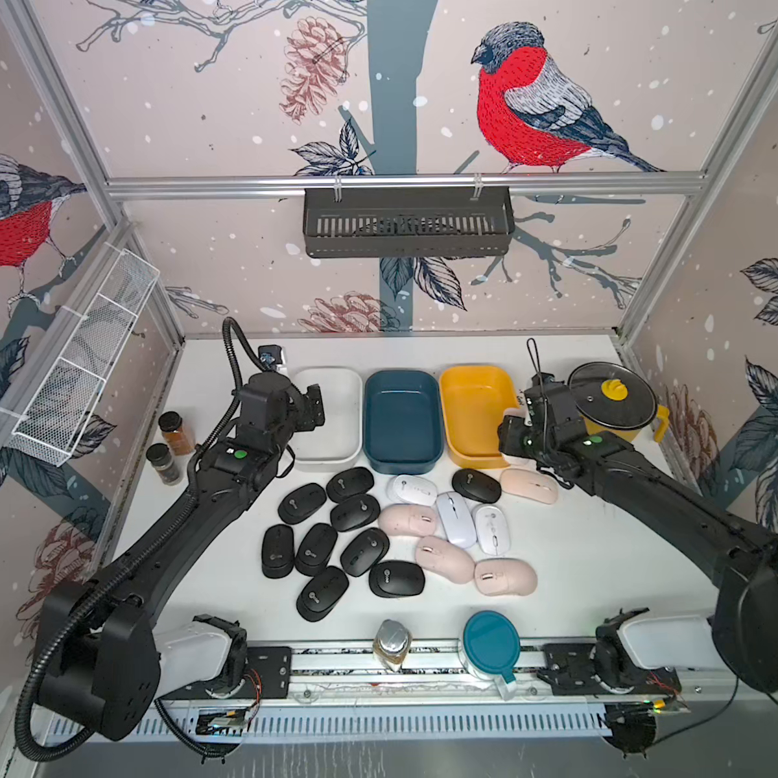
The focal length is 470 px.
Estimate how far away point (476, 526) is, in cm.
88.4
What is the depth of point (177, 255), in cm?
109.1
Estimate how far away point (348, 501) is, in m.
0.92
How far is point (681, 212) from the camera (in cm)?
100.0
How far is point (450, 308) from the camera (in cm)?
122.8
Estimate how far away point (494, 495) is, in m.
0.94
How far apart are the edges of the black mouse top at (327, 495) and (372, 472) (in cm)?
10.0
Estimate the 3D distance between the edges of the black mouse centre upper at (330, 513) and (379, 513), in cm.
9.5
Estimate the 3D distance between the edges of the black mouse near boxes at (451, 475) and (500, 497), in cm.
10.6
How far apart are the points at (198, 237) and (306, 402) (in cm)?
56.0
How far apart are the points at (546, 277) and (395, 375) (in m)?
0.46
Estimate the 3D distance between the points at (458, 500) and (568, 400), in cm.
34.9
